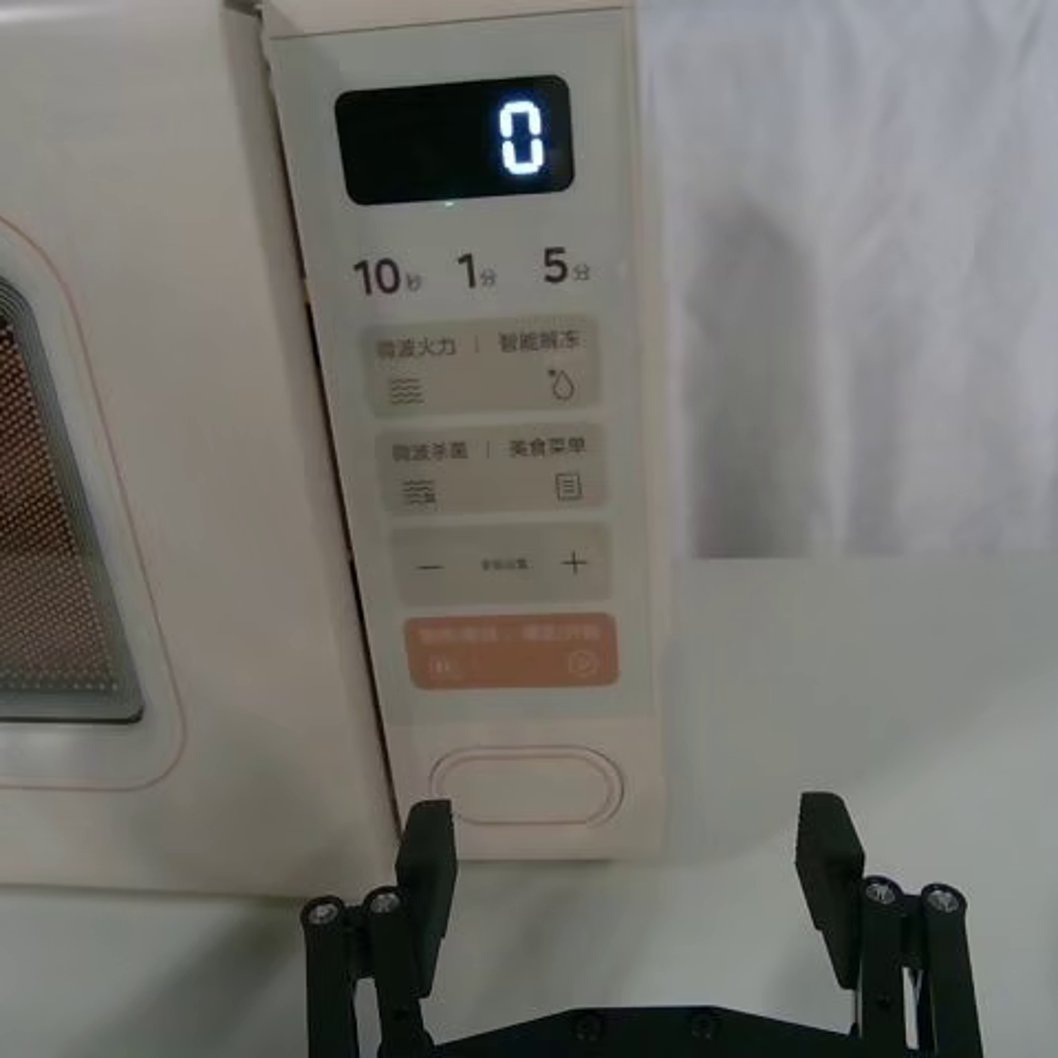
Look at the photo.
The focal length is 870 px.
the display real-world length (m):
0.052
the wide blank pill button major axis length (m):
0.058
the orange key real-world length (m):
0.059
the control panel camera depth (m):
0.217
